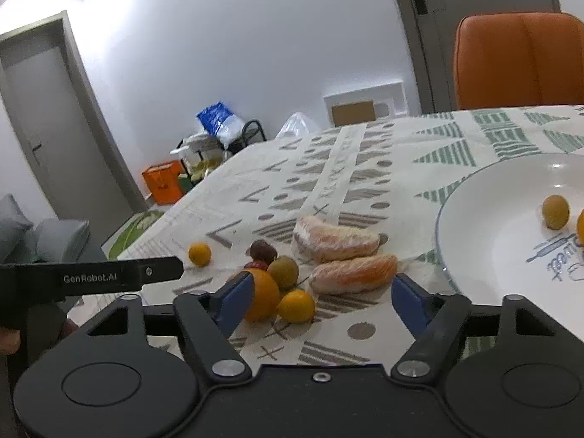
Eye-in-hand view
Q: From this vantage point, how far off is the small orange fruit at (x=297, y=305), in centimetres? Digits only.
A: 21.1
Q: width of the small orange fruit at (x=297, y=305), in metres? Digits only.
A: 0.026
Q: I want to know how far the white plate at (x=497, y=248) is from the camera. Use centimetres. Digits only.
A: 20.9
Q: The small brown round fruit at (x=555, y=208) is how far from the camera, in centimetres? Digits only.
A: 19.5
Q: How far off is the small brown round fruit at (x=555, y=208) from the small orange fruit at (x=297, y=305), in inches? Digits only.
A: 8.3
